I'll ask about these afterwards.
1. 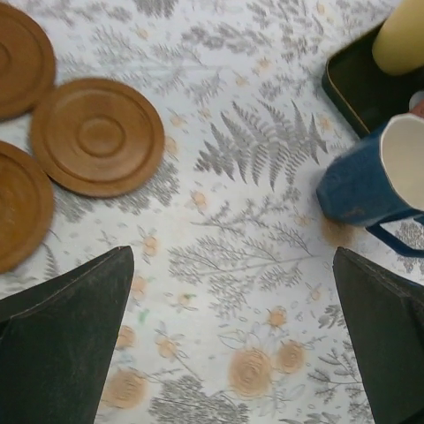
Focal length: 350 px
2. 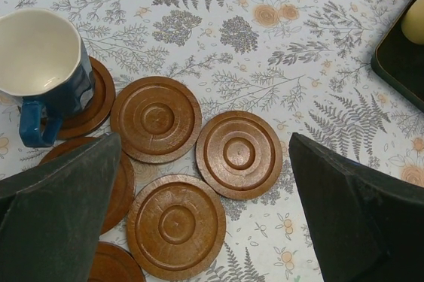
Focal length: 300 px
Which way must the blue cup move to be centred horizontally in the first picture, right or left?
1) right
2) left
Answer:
2
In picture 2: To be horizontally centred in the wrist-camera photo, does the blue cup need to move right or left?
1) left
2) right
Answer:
2
